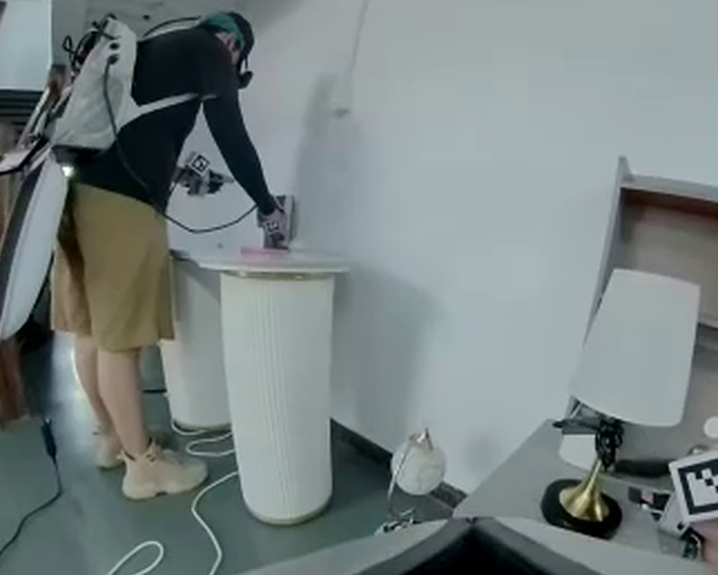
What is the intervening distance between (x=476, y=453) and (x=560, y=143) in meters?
0.900

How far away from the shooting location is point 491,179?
86.6cm

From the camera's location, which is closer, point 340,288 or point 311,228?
point 340,288

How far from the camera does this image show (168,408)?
158.7 cm

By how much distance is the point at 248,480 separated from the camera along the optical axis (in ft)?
2.925

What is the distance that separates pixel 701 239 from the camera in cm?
47.0

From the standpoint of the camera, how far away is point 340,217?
1345mm

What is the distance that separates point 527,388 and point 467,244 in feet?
1.433

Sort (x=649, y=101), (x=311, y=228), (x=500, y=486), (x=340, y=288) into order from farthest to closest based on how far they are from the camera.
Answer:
(x=311, y=228)
(x=340, y=288)
(x=649, y=101)
(x=500, y=486)

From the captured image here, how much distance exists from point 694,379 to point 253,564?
1186 millimetres

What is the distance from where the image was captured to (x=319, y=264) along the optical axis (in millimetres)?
842

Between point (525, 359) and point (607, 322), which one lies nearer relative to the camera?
point (607, 322)

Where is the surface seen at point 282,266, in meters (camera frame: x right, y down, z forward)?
(-0.167, -0.047, 0.768)

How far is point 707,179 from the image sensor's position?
0.466 metres

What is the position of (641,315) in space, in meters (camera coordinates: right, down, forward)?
(0.314, 0.018, 0.295)

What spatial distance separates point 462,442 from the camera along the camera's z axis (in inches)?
36.22

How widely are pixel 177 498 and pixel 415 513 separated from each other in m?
0.800

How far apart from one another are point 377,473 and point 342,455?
17.7 cm

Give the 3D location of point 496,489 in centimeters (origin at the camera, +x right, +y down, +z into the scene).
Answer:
(20.9, 32.6, 44.7)

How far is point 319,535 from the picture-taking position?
0.838m

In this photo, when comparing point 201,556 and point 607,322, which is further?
point 201,556

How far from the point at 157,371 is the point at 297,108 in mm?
1666

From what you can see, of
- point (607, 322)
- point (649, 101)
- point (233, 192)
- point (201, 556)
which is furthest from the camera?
point (233, 192)
